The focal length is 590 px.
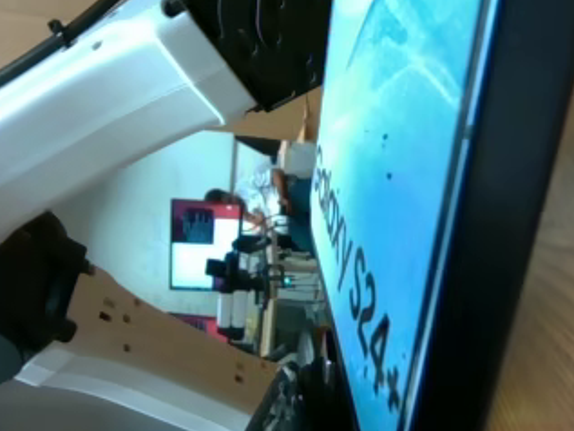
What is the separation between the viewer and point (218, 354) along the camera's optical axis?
420 mm

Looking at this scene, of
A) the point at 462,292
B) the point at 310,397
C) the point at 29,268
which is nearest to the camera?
the point at 462,292

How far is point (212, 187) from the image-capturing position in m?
3.69

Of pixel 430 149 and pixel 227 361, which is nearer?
pixel 430 149

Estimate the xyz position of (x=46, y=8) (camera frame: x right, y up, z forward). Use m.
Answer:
(-0.324, 0.282, 0.816)

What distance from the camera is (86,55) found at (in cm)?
24.0

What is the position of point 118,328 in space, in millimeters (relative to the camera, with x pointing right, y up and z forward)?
(-103, -69, 378)

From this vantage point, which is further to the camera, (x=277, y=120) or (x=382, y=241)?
(x=277, y=120)

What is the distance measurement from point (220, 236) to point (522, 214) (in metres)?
3.37

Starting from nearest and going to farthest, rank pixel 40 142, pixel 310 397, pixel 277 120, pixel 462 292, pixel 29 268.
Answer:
pixel 462 292
pixel 310 397
pixel 40 142
pixel 29 268
pixel 277 120

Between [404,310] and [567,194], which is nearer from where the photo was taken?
[404,310]

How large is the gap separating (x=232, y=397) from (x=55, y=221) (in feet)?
0.54

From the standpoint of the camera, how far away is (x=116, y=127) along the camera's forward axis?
255 millimetres

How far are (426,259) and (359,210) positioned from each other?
25 millimetres

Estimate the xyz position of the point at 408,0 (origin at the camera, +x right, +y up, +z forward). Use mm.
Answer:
(13, 23, 60)

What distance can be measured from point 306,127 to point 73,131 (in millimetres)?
737

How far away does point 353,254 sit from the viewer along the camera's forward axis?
0.249 ft

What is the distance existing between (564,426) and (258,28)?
30.0 centimetres

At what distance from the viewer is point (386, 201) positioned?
62 mm

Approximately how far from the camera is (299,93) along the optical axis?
0.23 m

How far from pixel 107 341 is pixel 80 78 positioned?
0.18 meters

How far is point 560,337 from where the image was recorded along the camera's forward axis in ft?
1.18

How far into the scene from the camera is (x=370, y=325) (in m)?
0.07
